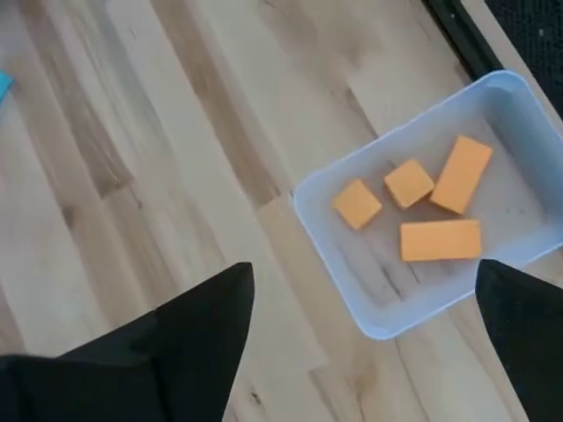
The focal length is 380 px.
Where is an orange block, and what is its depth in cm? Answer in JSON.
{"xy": [469, 157], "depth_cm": 31.1}
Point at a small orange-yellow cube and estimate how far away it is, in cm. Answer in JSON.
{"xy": [357, 204], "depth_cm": 30.8}
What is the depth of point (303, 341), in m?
0.334
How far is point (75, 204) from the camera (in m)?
0.376
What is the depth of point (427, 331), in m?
0.322
